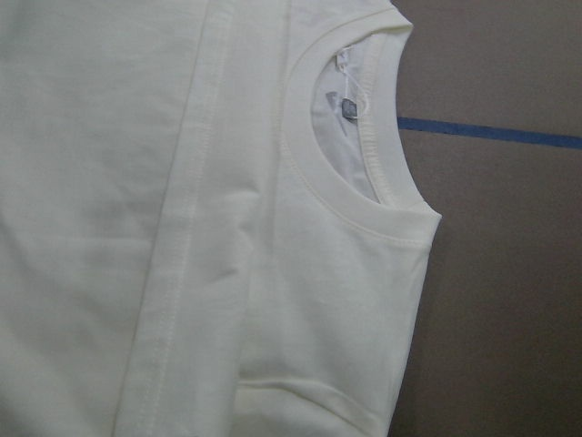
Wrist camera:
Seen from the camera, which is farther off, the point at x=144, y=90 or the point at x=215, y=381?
point at x=144, y=90
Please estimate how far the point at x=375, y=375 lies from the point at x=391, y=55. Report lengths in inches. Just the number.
9.2
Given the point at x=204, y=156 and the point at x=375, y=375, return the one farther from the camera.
point at x=204, y=156
